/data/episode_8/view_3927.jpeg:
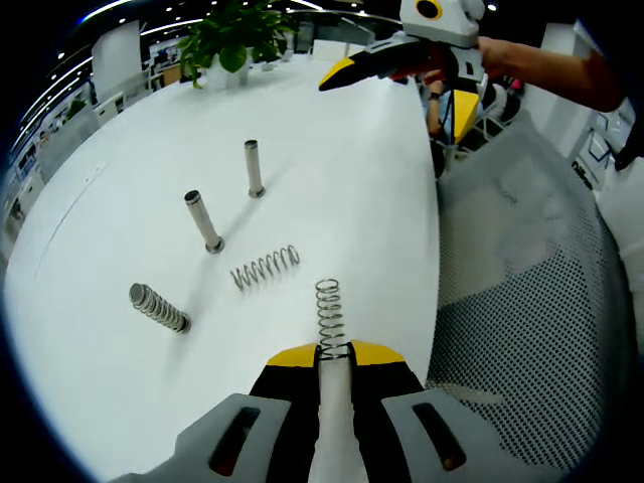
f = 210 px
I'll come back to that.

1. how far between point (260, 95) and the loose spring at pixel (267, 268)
46.4 centimetres.
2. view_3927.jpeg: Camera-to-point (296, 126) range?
30.8 centimetres.
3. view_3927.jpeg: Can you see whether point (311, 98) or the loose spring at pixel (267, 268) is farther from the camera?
Point (311, 98).
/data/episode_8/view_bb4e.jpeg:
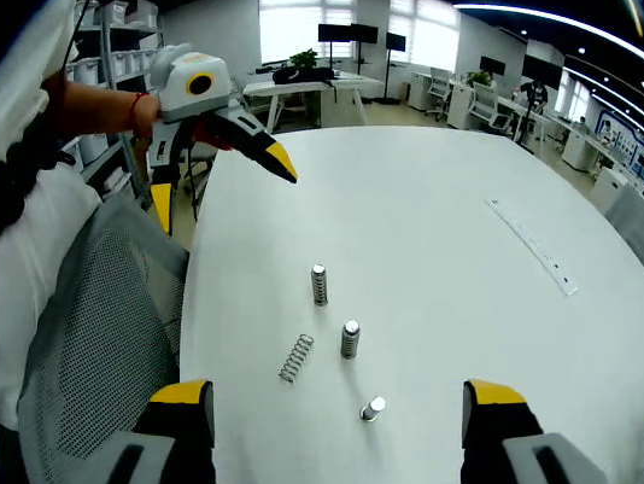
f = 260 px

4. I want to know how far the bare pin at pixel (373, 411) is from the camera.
16.2 centimetres.
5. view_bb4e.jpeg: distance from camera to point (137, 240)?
30.3 centimetres.
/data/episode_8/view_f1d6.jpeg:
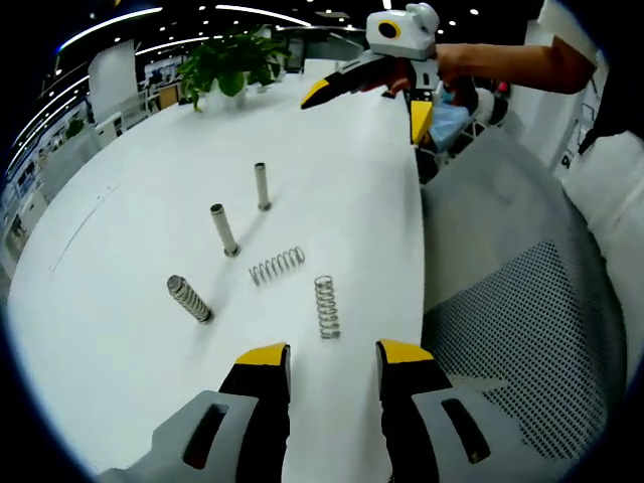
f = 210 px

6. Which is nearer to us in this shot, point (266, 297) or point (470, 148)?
Point (266, 297).
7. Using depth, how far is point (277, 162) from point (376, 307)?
26.8 centimetres.
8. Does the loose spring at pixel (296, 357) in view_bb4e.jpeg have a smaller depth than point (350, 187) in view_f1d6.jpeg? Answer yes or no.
Yes.
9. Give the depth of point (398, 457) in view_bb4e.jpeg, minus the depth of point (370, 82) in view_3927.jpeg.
-48.7 centimetres.
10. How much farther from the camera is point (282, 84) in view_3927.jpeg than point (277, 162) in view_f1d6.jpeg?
16.4 centimetres.
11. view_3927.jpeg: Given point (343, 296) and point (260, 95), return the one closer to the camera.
Point (343, 296).
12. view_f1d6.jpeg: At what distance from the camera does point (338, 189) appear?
28.6 centimetres.
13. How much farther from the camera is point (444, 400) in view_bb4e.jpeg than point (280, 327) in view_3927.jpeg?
6.1 centimetres.
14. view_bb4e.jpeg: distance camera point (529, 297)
28.1 centimetres.
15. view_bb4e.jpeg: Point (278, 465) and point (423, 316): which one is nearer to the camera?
Point (278, 465).
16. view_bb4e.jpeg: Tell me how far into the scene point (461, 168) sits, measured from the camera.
58.0 centimetres.
